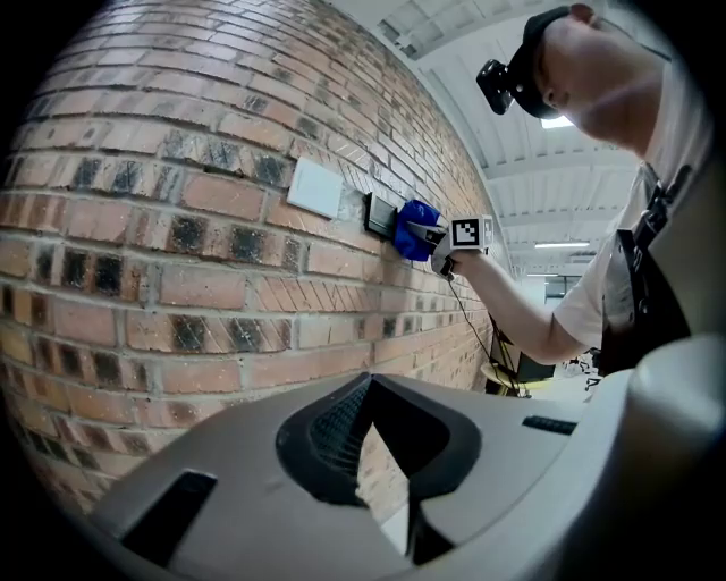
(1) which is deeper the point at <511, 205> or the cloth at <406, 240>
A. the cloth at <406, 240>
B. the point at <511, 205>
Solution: B.
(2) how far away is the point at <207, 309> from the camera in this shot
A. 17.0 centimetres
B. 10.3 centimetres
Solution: A.
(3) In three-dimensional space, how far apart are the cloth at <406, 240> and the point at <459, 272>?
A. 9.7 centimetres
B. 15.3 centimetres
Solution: B.
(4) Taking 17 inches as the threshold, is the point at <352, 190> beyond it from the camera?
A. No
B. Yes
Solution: A.
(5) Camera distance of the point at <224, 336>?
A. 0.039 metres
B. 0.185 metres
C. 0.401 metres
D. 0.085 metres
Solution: B.
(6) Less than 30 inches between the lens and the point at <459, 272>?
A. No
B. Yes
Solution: B.
